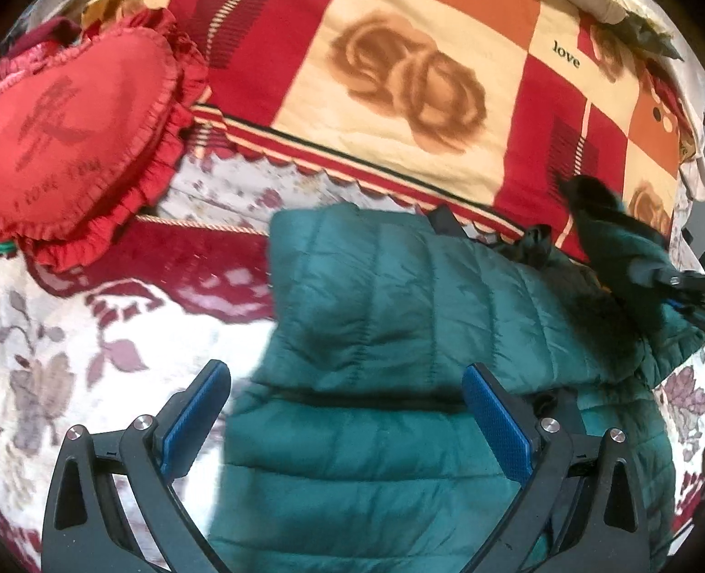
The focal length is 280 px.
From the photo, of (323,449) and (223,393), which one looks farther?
(323,449)

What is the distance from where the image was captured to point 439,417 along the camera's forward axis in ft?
0.492

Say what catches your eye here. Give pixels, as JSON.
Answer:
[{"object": "floral bedspread", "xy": [76, 338]}, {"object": "red heart-shaped cushion", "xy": [71, 128]}]

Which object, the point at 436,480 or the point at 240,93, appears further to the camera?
the point at 240,93

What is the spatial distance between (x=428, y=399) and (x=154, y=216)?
0.374 meters

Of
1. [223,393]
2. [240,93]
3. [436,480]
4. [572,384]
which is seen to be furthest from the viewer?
[240,93]

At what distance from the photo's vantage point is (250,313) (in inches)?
9.12

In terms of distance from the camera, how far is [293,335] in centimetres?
17.1

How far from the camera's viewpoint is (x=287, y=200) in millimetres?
302

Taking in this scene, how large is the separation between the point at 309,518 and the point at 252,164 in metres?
0.327

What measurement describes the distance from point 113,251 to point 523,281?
1.481 feet

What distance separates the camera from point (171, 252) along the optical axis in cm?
27.5

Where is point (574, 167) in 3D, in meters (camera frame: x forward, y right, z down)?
(0.291, 0.329, -0.176)

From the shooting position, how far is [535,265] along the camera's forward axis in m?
0.293

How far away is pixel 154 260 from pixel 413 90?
1.178 ft

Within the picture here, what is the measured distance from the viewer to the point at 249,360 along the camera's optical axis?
0.641 feet

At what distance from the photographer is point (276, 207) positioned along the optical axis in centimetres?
30.6

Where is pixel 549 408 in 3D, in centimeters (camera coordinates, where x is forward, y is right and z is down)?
(15.4, 14.4, 8.8)
